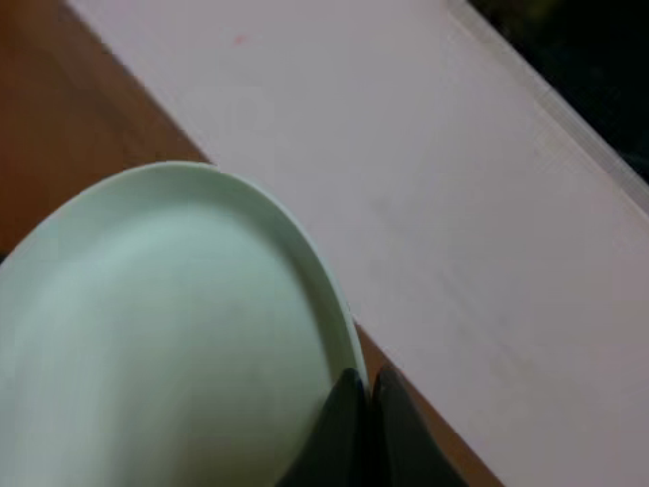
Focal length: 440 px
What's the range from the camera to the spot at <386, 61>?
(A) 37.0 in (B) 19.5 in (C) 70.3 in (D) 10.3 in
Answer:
B
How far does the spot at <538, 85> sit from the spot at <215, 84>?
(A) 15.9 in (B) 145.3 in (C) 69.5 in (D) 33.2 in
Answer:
A
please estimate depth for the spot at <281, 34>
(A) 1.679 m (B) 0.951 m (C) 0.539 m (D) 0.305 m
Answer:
C
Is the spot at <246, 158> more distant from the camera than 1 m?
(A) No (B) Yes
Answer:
A
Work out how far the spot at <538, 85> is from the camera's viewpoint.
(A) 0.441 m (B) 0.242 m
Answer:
A
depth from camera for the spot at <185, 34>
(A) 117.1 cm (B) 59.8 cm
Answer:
B
